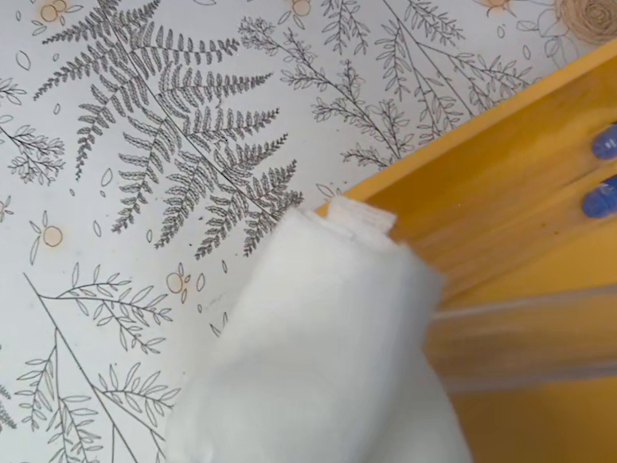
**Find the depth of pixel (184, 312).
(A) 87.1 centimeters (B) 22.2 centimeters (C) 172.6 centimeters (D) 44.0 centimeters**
(B)

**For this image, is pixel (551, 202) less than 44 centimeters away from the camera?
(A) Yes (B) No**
(A)

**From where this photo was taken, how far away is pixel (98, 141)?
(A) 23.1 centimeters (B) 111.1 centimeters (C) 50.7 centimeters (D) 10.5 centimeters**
(A)

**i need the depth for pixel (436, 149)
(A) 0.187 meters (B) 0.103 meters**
(A)

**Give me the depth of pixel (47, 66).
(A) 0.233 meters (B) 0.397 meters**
(A)

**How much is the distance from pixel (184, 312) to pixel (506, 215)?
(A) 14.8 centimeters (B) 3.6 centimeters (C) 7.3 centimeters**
(A)

